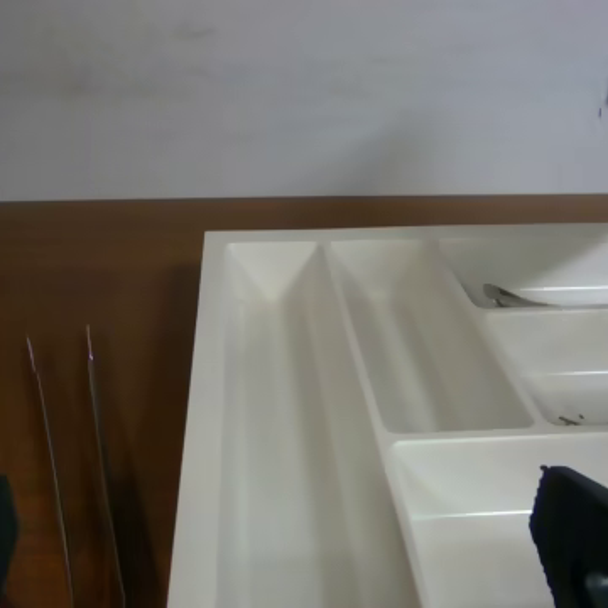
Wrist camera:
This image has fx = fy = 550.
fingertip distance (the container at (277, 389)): 262 mm
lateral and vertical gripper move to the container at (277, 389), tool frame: left by 1 mm and down by 133 mm
